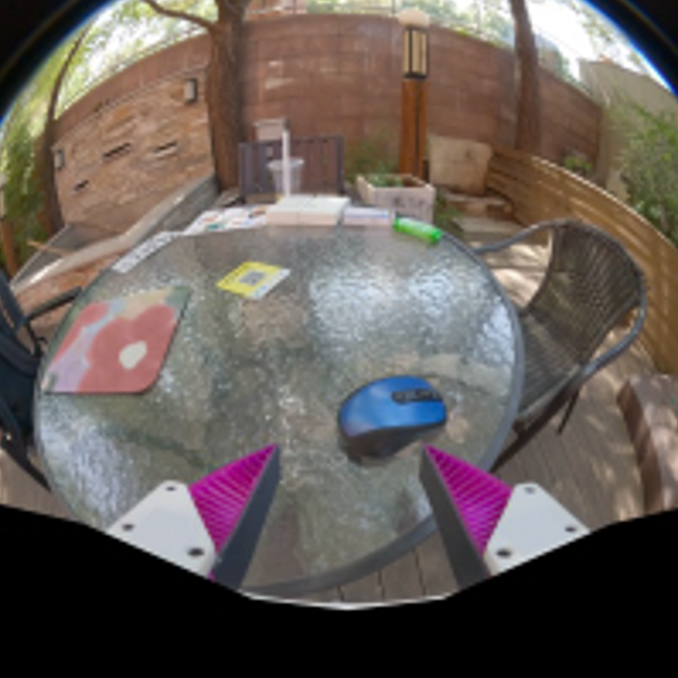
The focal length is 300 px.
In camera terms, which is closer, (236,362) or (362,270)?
(236,362)

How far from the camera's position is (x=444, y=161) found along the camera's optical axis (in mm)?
2843

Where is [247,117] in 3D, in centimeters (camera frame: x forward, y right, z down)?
(247.9, -103.7, -243.8)

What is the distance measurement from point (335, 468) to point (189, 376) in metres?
0.183

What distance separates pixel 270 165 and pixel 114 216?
11.657ft

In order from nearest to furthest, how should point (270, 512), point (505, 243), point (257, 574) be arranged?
point (257, 574)
point (270, 512)
point (505, 243)

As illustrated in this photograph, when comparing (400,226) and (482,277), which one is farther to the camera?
(400,226)

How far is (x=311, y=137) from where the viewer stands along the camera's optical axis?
1085 millimetres

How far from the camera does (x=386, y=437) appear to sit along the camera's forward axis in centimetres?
21.9

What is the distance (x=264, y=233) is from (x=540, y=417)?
2.312 ft

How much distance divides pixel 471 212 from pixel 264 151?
2458 mm

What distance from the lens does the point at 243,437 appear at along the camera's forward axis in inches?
9.41

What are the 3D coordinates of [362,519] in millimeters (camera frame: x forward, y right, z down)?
(186, 16, 130)

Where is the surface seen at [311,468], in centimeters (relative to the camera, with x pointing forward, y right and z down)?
(21.9, -2.2, 10.2)

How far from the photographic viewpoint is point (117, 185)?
95.20 inches

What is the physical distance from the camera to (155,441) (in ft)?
0.750

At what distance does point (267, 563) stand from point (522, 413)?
2.200ft

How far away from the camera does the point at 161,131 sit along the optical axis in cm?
215.4

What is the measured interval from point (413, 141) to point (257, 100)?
1.906m

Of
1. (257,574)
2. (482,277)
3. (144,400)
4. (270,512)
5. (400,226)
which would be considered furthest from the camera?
(400,226)

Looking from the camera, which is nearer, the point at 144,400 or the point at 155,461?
the point at 155,461

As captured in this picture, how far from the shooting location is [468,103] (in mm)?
2489

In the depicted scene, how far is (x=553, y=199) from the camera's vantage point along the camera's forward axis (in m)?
2.033
